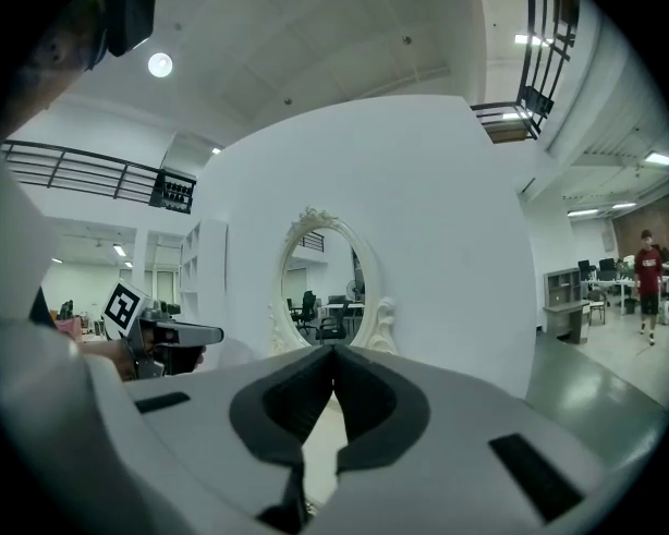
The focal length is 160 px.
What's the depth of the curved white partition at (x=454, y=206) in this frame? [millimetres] 470 millimetres
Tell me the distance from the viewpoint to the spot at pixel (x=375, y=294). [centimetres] 57.3 centimetres
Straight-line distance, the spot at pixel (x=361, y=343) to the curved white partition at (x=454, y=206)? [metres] 0.594 metres
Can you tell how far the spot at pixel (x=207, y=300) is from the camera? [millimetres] 1146 millimetres
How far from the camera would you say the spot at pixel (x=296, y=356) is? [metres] 0.088 metres
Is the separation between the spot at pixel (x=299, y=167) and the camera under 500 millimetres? no
